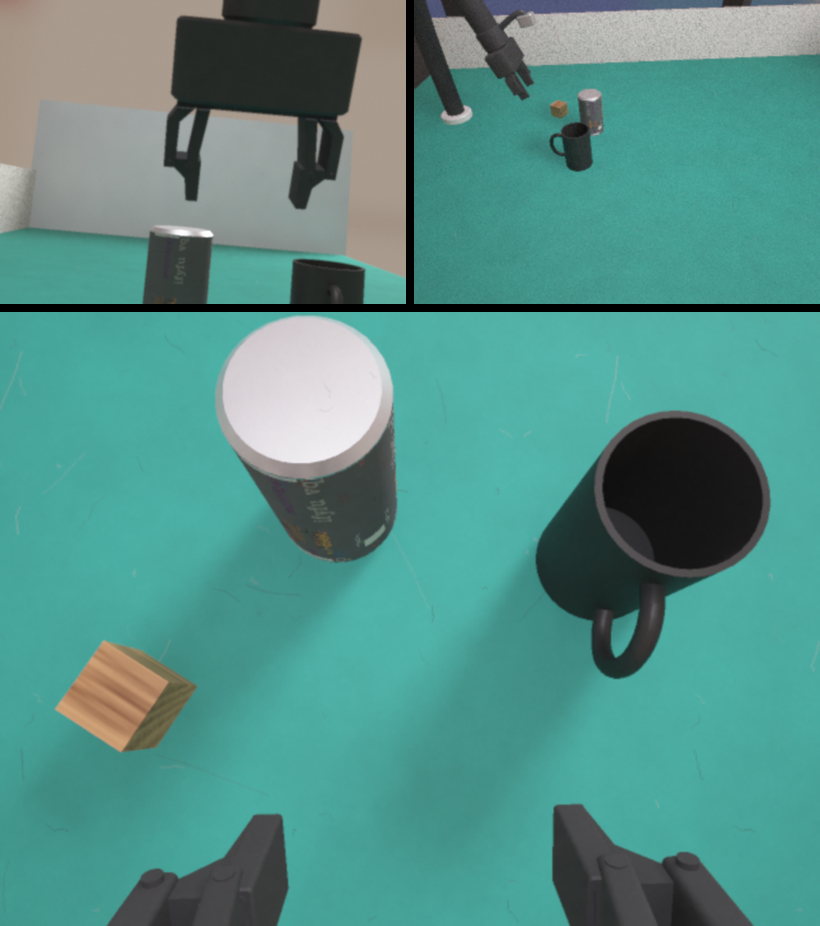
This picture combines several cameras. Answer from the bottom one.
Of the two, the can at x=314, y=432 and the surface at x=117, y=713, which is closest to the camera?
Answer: It's the can at x=314, y=432.
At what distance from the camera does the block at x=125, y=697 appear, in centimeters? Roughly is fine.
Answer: Estimated at 27 cm.
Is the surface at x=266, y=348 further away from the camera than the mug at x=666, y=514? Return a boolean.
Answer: False
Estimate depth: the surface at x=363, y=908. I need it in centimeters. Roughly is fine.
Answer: The surface at x=363, y=908 sits about 29 cm away.
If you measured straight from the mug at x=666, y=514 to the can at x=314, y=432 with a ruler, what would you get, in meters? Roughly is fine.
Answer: The distance is about 0.19 m.
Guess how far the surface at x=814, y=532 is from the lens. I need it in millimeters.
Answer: About 327 mm.
